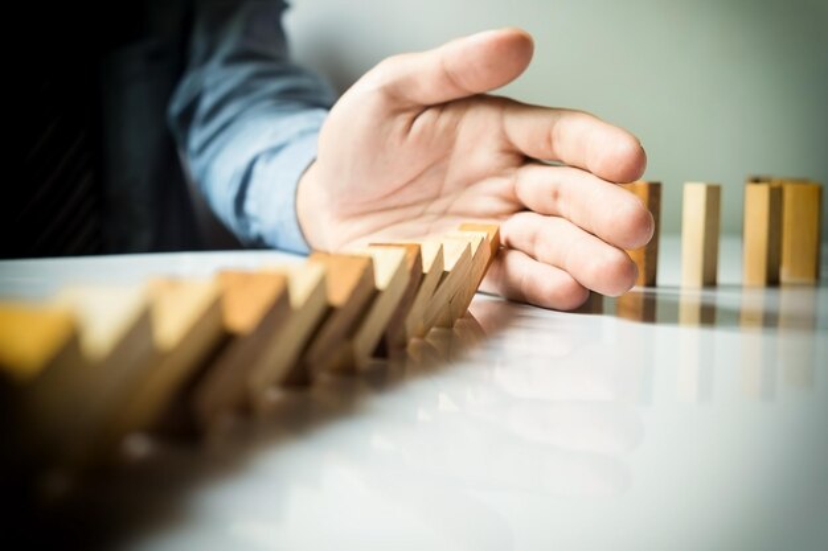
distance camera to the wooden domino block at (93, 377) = 18.7 inches
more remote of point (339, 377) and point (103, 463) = Point (339, 377)
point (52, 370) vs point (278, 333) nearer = Point (52, 370)
